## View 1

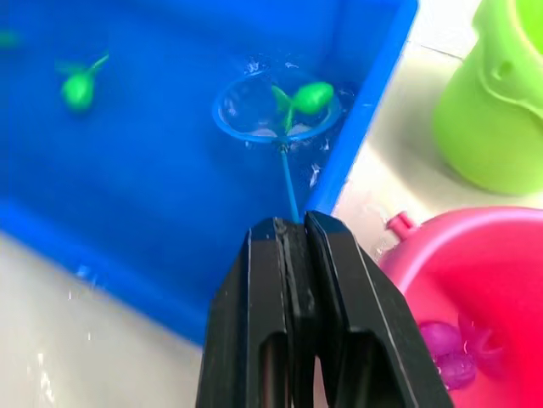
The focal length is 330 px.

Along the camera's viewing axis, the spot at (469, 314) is 16.6 cm out.
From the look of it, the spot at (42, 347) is 17.1 cm from the camera.
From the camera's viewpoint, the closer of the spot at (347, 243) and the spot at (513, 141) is the spot at (347, 243).
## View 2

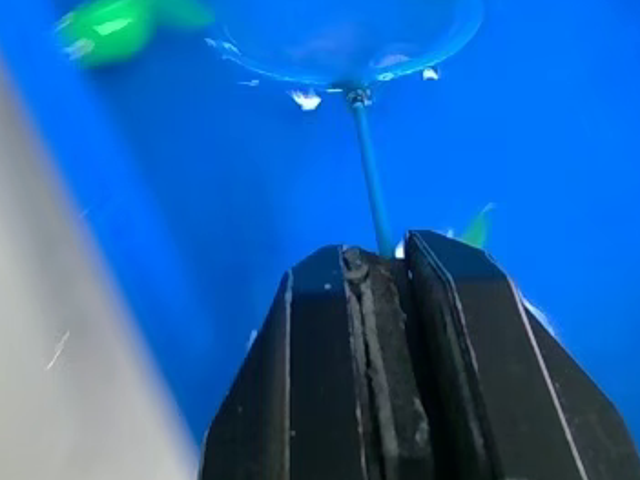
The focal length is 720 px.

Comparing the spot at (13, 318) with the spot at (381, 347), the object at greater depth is the spot at (13, 318).
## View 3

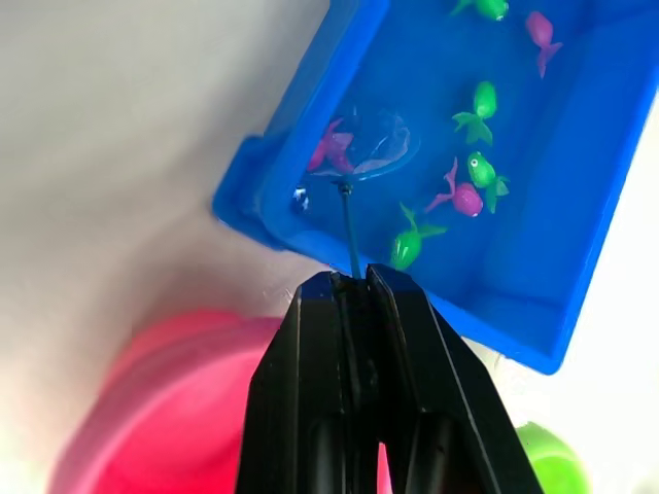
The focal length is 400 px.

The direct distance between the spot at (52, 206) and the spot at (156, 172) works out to 4.3 cm.
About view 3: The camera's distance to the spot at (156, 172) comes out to 18.0 cm.
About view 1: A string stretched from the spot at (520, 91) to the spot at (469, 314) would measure 10.9 cm.
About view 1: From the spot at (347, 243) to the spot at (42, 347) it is 18.3 cm.
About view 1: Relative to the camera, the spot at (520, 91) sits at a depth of 14.7 cm.
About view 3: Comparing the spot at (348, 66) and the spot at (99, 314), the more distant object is the spot at (99, 314).
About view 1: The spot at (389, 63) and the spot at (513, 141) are 7.8 cm apart.
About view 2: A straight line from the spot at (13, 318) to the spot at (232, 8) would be 9.3 cm long.
